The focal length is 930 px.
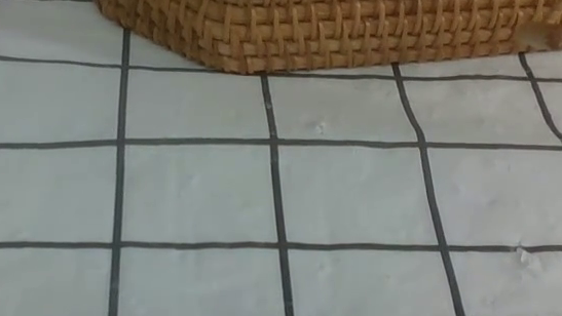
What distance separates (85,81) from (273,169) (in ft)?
0.24

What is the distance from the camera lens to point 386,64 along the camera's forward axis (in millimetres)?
331

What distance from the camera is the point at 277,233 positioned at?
27.0 centimetres

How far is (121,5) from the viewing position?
1.064 feet

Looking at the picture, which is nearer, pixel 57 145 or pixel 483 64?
pixel 57 145

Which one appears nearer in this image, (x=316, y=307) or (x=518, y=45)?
(x=316, y=307)

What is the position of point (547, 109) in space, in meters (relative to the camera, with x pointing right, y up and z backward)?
(0.090, 0.016, -0.324)

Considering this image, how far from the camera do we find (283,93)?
1.032 ft

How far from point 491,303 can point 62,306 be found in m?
0.12

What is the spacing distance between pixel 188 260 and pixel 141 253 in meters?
0.01

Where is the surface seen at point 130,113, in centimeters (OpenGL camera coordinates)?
(-4.9, 1.5, -30.0)

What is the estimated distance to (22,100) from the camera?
29.9 cm

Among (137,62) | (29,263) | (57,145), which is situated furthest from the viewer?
(137,62)

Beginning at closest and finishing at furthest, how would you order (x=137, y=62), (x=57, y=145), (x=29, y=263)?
(x=29, y=263) < (x=57, y=145) < (x=137, y=62)

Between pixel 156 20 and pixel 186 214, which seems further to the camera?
pixel 156 20

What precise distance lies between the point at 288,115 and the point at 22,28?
0.330ft

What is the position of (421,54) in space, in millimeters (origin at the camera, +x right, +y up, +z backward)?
(49, 36, -331)

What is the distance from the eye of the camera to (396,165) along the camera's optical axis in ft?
0.97

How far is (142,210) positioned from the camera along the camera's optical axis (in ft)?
0.89

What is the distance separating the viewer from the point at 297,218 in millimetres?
275

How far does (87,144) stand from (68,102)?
0.069 feet

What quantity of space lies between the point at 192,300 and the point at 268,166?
5.7cm

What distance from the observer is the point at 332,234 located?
0.893ft
